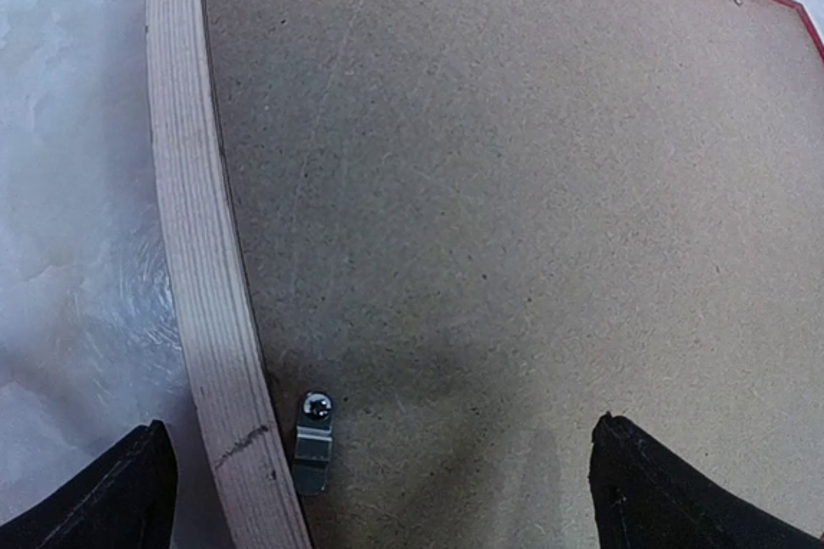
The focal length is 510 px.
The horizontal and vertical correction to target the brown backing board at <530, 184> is 5 cm to the right and 3 cm up.
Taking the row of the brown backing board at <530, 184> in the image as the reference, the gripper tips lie below it.
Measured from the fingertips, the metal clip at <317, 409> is 2 cm away.
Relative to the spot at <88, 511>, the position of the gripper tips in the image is higher.
